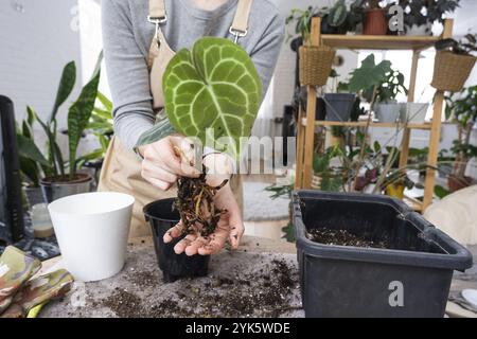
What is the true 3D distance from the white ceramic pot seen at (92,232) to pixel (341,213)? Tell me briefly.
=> 45.6 centimetres
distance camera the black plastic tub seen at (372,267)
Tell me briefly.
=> 62.8 centimetres or so.
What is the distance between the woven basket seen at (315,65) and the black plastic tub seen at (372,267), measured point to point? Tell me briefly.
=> Approximately 132.2 centimetres.
